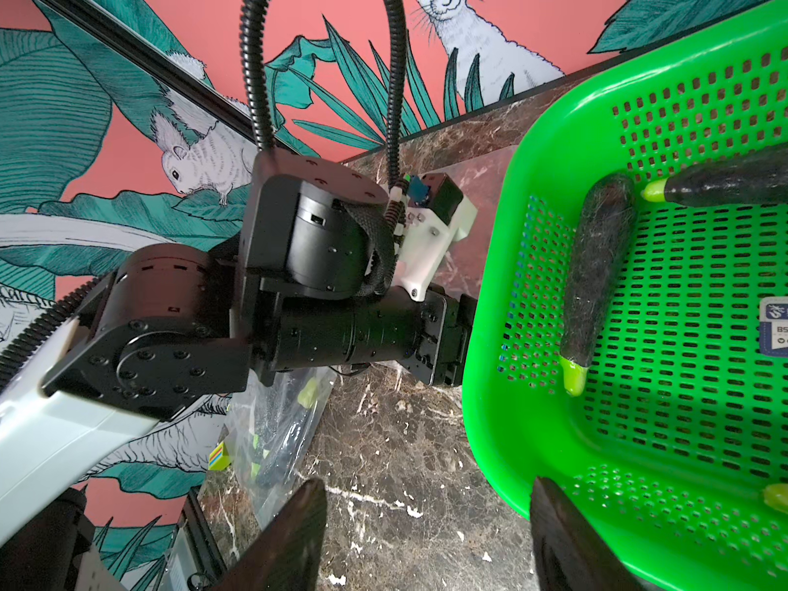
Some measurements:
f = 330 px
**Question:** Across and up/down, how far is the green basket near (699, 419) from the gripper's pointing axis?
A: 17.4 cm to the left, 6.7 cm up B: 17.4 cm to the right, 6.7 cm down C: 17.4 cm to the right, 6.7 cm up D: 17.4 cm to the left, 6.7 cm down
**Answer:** B: 17.4 cm to the right, 6.7 cm down

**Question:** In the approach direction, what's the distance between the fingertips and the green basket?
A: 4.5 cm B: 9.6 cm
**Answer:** B: 9.6 cm

